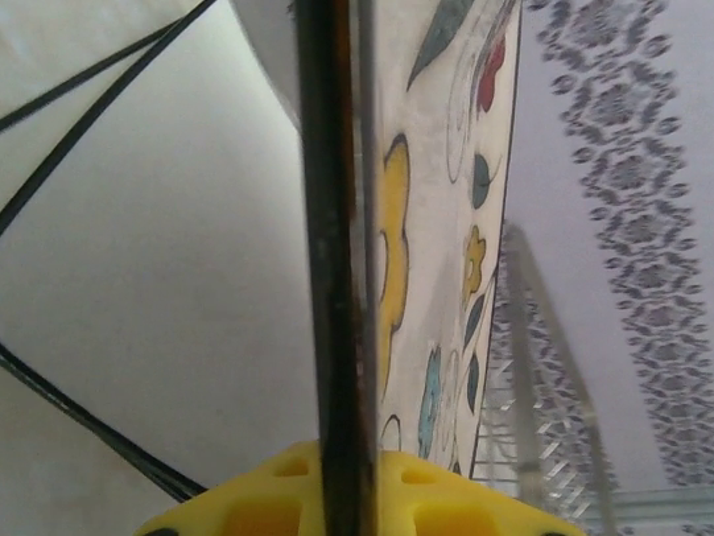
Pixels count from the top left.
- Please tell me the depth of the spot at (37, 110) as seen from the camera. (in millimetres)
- 196 millimetres.
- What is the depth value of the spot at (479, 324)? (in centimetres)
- 22.4 centimetres.
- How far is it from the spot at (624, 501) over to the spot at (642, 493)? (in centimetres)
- 2.7 centimetres.
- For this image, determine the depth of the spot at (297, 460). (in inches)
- 3.3 inches.
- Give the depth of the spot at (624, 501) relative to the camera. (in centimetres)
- 74.7 centimetres.
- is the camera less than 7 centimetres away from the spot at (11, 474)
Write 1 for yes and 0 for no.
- 0
